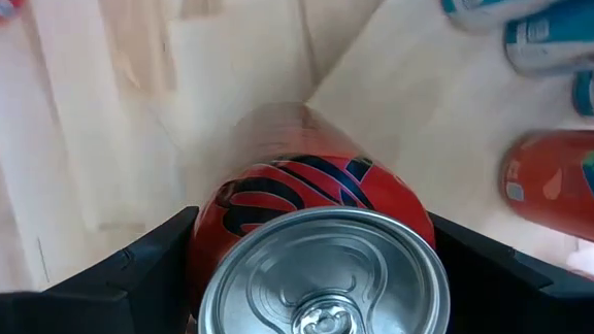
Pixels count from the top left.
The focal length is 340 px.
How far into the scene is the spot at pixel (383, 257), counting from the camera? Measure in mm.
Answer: 72 mm
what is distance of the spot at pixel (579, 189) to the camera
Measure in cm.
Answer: 17.8 cm
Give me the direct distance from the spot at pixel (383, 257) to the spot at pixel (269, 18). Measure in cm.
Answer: 22.6 cm
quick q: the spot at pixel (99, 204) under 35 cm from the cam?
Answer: yes
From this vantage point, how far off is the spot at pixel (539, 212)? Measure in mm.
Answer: 206 mm
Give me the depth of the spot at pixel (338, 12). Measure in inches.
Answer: 10.2 in
